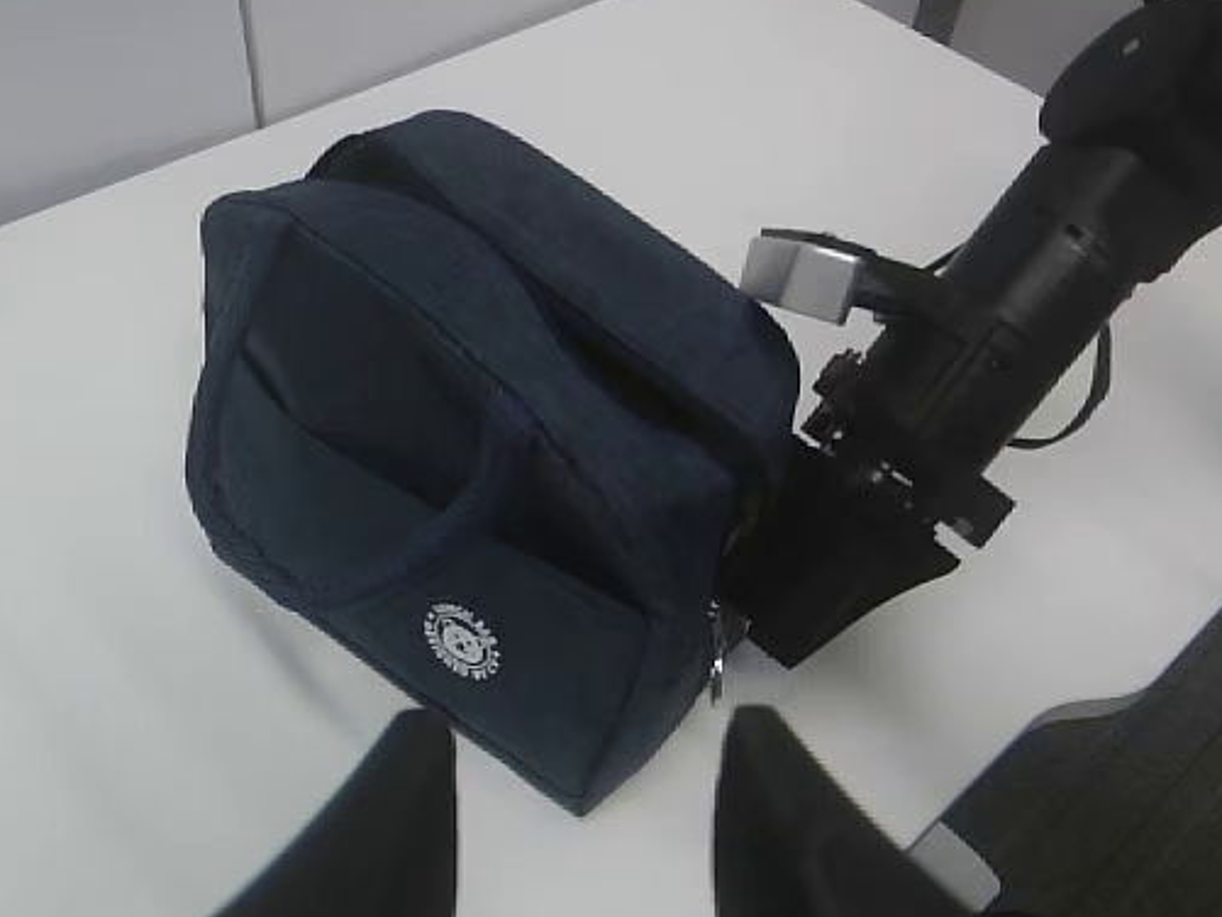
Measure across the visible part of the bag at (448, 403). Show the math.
True size ≈ 21.6 cm
Endpoints: (203, 229), (712, 591)
Apparent size = √((712 - 203)² + (591 - 229)²) = 625 px
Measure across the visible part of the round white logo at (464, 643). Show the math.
True size ≈ 3.3 cm
Endpoints: (431, 610), (494, 674)
Apparent size = √((494 - 431)² + (674 - 610)²) = 90 px
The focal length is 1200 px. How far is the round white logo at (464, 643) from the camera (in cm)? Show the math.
Distance from the camera = focal length · true size / apparent size = 1200 · 3.3 / 90 = 44.0 cm
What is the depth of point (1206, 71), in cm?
38.9
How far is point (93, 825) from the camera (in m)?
0.456
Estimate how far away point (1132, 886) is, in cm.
130.2
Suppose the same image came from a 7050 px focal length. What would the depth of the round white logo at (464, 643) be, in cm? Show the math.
Distance from the camera = focal length · true size / apparent size = 7050 · 3.3 / 90 = 258.5 cm
